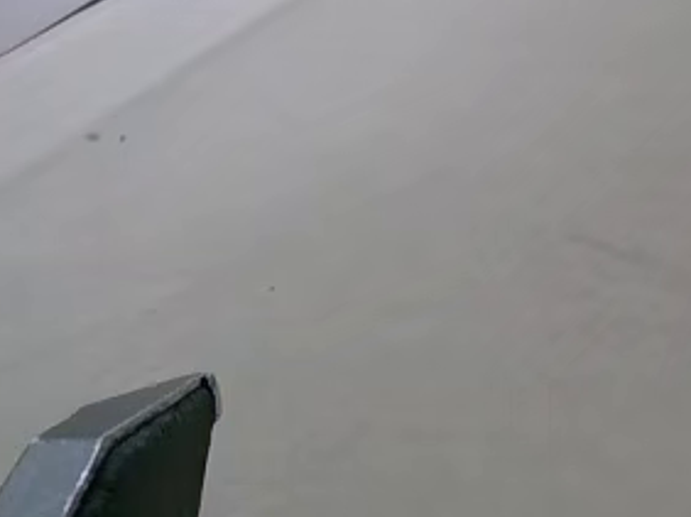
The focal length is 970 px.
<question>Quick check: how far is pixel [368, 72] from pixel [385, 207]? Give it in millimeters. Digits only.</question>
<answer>61</answer>
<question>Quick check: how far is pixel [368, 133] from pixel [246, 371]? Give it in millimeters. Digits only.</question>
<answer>87</answer>
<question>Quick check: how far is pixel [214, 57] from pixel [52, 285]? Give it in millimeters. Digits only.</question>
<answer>98</answer>
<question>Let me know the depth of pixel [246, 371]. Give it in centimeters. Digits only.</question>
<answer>21.1</answer>
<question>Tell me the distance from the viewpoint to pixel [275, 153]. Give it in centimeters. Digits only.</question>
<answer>26.6</answer>
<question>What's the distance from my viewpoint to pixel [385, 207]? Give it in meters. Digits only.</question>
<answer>0.246</answer>
